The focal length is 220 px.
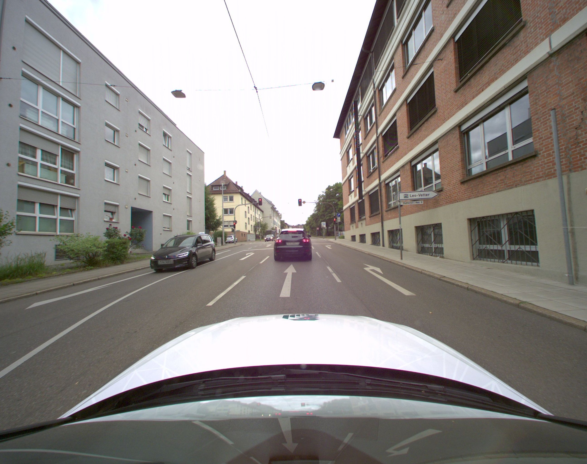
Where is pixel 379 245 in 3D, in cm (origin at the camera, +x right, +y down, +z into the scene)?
(673, 119, 1800)

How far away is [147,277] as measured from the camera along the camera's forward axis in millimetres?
8635

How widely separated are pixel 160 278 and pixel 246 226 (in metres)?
48.5

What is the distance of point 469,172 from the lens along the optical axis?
865cm

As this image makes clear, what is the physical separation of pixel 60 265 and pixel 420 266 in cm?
1753

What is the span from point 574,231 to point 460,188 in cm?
403

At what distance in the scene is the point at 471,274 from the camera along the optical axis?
667 centimetres

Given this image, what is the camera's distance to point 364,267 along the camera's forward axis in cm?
906

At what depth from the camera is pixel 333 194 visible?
53468 mm

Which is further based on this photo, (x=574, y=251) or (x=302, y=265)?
(x=302, y=265)

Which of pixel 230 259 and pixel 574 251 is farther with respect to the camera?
pixel 230 259

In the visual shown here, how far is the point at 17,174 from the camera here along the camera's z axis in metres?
10.2

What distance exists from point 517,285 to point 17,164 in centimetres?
1949

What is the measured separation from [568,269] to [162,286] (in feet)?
35.3

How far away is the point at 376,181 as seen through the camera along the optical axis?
1821cm

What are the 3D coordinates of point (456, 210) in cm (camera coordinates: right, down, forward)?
(652, -82, 902)

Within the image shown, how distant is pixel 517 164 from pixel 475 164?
183 centimetres

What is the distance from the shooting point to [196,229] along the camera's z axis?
27.5m

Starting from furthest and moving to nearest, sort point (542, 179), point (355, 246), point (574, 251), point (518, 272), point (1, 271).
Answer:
point (355, 246)
point (1, 271)
point (518, 272)
point (542, 179)
point (574, 251)

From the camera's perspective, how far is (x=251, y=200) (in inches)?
2709

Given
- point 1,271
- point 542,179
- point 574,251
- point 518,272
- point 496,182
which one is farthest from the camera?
point 1,271

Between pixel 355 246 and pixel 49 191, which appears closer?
pixel 49 191

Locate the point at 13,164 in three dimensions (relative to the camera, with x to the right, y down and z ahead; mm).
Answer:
(-13019, -3006, 10064)
